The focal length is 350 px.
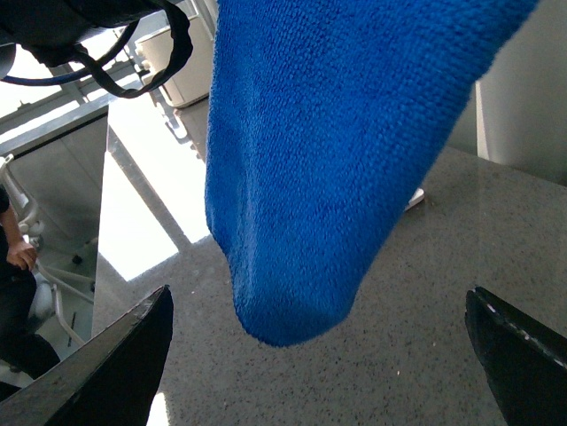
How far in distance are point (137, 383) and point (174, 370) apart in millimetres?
406

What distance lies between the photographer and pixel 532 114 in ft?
1.529

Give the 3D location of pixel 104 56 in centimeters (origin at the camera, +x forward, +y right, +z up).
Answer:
(23.0, -11.8, 10.6)

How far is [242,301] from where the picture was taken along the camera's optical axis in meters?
0.169

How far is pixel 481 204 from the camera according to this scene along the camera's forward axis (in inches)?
18.92

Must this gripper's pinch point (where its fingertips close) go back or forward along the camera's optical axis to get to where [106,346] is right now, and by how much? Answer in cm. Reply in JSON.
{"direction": "back", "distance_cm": 2.7}

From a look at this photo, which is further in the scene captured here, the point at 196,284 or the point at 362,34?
the point at 196,284

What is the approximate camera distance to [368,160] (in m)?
0.105

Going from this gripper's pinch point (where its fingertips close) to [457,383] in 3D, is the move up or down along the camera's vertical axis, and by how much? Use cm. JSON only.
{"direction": "down", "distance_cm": 12.7}

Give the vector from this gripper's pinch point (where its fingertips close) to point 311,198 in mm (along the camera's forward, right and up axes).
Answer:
(25, 2, 29)

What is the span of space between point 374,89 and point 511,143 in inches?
20.56

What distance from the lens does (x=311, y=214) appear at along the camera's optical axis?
0.127 m

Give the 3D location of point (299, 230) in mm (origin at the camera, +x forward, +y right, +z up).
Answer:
(132, 6, -5)

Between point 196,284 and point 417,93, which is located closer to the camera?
point 417,93

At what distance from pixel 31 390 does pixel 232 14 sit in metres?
0.135

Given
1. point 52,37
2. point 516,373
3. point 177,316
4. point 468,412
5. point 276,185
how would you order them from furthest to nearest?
point 177,316 > point 468,412 > point 52,37 > point 276,185 > point 516,373

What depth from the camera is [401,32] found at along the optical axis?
88 mm

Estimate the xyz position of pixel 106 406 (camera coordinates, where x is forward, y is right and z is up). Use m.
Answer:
(0.071, -0.036, -0.038)

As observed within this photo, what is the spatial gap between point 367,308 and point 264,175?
0.317m

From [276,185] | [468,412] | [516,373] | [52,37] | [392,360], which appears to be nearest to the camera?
[516,373]

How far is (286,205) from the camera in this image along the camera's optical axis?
0.134m

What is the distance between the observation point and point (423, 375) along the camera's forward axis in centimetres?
32.9

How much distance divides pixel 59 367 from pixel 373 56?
0.105m

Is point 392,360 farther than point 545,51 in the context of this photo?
No

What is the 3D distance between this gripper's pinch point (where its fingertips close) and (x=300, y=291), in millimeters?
41

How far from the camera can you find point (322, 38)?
0.351ft

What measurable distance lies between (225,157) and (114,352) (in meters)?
0.118
